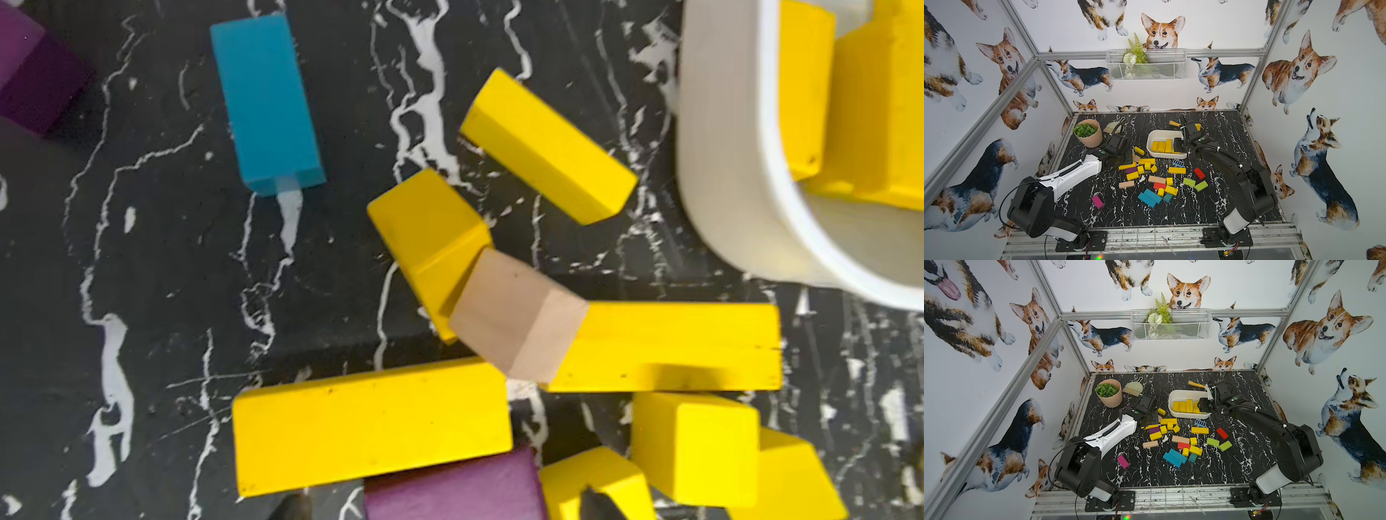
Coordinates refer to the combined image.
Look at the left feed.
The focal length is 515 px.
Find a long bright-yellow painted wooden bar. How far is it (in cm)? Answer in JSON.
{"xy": [371, 422], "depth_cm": 16.8}
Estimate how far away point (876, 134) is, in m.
0.187
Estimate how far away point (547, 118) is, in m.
0.172
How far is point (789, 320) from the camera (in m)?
0.208
